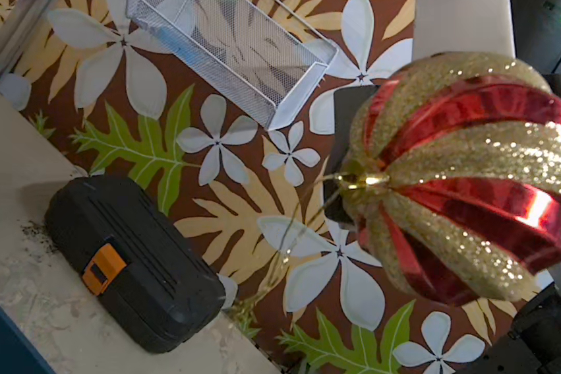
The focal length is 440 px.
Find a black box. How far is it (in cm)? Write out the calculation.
Pixel: (159, 289)
Endpoints: (67, 184), (196, 331)
Span in the image = sqrt((196 - 67)^2 + (331 - 184)^2) = 196 px
Actual span: about 24.4 cm
Distance from the camera = focal length * actual span / span in the image = 440 * 24.4 / 196 = 54.8 cm
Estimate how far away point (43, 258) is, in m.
0.55
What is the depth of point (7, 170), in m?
0.61
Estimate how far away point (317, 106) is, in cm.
73.2
